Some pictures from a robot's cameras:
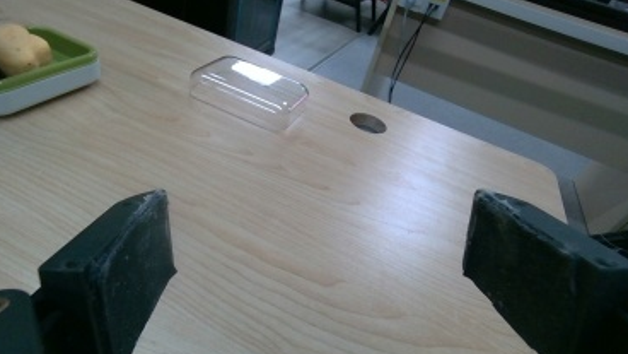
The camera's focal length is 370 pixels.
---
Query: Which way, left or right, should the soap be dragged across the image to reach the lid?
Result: Right
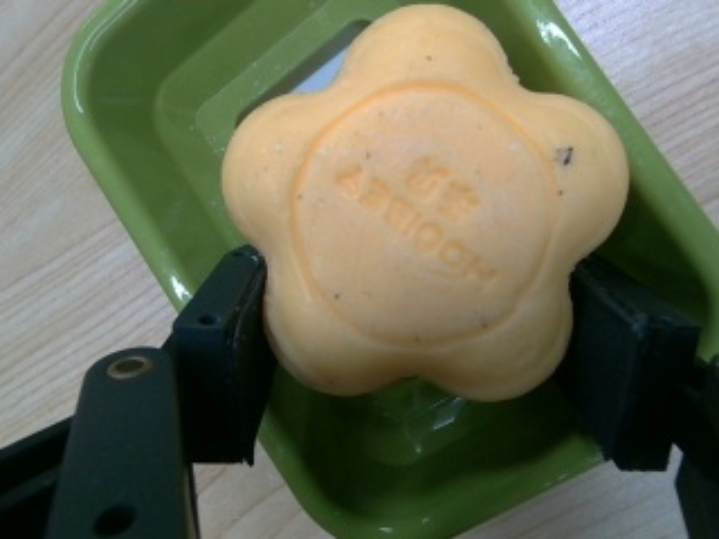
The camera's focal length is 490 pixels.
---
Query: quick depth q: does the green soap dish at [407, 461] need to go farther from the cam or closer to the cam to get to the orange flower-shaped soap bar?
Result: Closer
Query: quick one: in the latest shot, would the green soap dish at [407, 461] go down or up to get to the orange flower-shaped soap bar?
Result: Up
